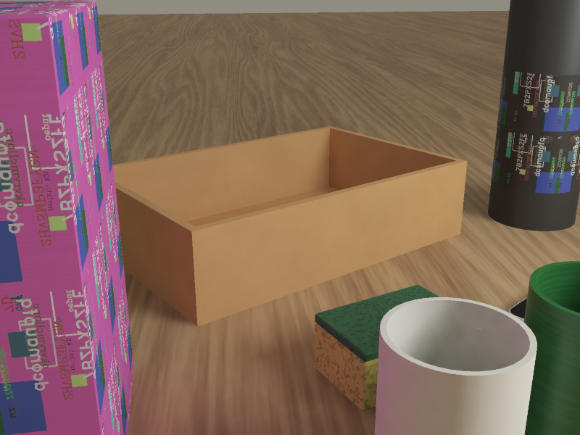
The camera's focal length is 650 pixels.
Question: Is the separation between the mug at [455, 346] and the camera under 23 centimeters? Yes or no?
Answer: No.

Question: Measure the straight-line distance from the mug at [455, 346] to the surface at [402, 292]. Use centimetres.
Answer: 10.7

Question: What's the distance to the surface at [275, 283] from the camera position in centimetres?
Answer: 51.4

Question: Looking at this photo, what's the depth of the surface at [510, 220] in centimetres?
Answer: 66.6

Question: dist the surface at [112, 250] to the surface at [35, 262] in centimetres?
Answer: 11.4

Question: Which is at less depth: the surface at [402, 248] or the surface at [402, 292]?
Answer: surface at [402, 292]

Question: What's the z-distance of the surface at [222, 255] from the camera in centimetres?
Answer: 47.5

